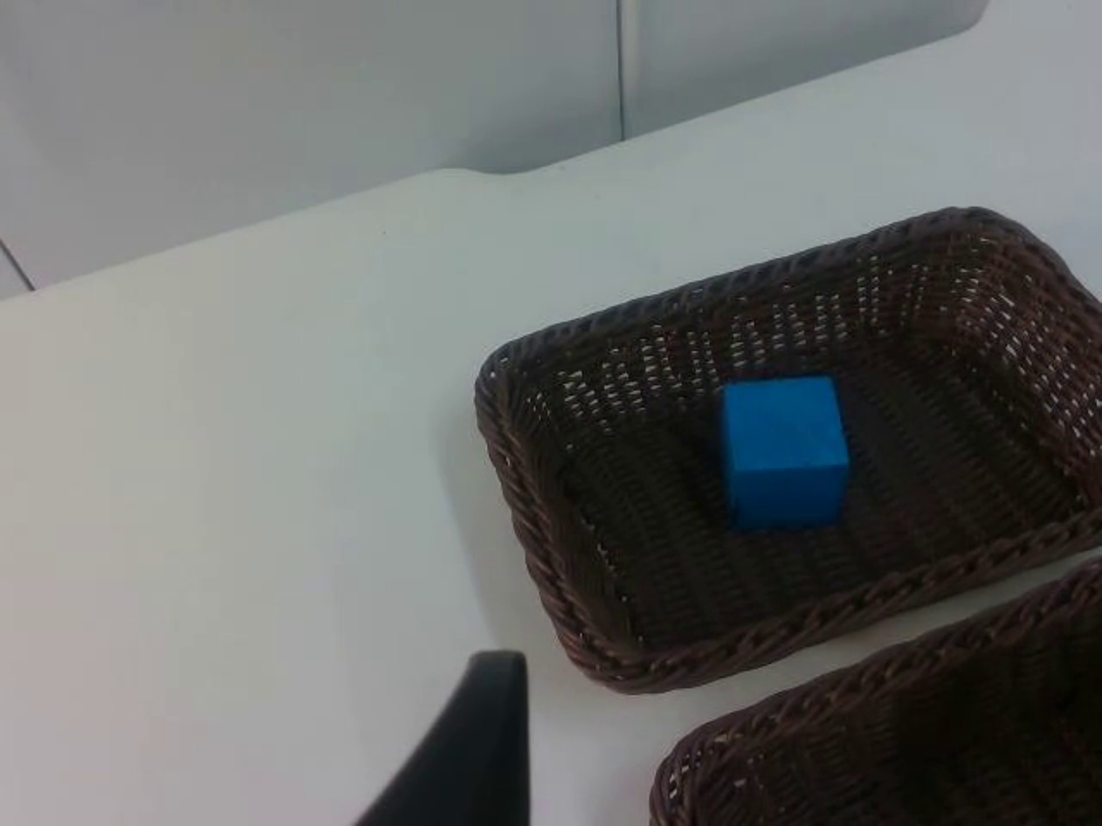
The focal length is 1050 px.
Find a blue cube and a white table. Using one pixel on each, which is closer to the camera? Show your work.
Blue cube: pixel (784, 451), depth ~ 46.3 cm
White table: pixel (226, 518), depth ~ 54.7 cm
Depths: 46.3 < 54.7
Closer: blue cube
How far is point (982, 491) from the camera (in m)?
0.506
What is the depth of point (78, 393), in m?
0.606
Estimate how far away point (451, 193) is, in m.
0.684
